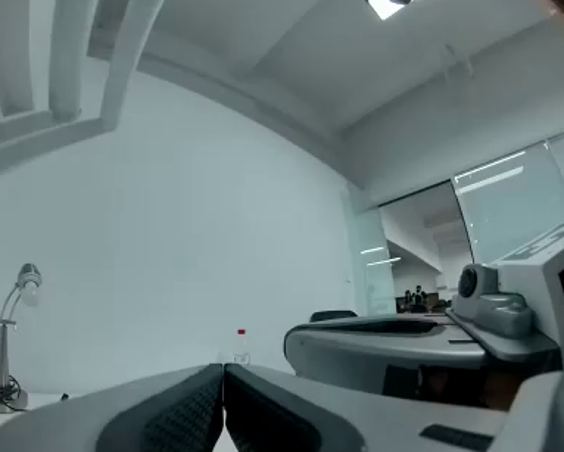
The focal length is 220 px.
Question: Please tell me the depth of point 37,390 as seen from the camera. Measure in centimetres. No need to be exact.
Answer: Roughly 31 centimetres.

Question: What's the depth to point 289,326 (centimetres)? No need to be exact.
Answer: The depth is 121 centimetres.

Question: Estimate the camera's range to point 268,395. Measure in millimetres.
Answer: Estimated at 68 millimetres.

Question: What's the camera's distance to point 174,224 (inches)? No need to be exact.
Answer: Its depth is about 35 inches.

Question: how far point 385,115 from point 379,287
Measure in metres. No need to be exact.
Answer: That's roughly 2.06 metres.

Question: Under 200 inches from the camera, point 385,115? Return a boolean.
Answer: true

